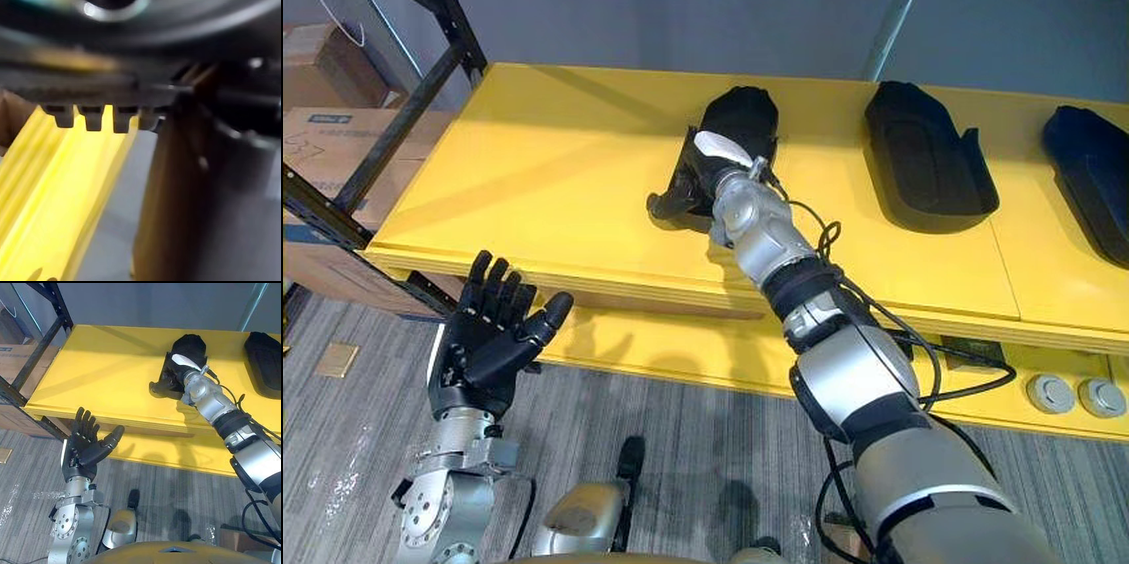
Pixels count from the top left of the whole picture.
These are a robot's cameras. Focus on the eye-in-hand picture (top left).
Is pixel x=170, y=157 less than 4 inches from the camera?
yes
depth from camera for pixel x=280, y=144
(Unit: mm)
around 48 millimetres
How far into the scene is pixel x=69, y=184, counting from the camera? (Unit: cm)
around 24 centimetres
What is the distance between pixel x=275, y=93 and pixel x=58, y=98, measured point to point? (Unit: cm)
around 6 centimetres
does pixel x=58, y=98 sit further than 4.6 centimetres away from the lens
yes
